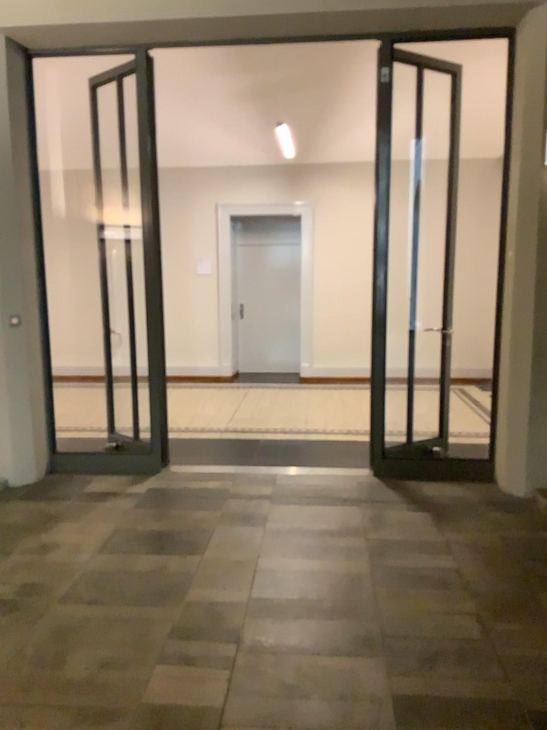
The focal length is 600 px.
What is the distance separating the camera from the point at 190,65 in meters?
4.46

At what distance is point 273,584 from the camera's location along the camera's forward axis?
2967mm

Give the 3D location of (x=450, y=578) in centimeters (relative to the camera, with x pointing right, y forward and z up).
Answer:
(89, 301, -111)

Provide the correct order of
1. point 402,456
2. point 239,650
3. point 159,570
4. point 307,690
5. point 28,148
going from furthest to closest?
point 402,456 > point 28,148 > point 159,570 > point 239,650 > point 307,690

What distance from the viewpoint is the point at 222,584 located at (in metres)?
2.97

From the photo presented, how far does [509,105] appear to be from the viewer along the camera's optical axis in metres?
3.90

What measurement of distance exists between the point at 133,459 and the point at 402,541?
90.3 inches

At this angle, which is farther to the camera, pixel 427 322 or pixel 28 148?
pixel 427 322

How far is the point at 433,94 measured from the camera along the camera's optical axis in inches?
179

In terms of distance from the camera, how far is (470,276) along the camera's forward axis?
4.88 meters

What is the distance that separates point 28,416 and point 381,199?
3.02 metres

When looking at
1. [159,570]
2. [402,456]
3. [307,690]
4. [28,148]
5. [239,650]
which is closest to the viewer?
[307,690]

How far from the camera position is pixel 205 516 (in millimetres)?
3812

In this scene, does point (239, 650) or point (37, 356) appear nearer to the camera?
point (239, 650)

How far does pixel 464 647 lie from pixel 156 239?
333 centimetres

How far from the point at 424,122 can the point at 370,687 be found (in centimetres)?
391

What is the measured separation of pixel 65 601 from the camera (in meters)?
2.84

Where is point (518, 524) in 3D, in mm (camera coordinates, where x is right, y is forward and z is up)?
(1499, 3648, -1020)

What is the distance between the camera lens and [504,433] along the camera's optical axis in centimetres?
412

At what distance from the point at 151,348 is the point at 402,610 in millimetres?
2644

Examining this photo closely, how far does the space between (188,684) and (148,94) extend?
3.78 metres

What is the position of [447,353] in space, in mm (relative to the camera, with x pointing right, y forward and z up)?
(1408, 4824, 27)

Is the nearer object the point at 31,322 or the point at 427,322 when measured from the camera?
the point at 31,322
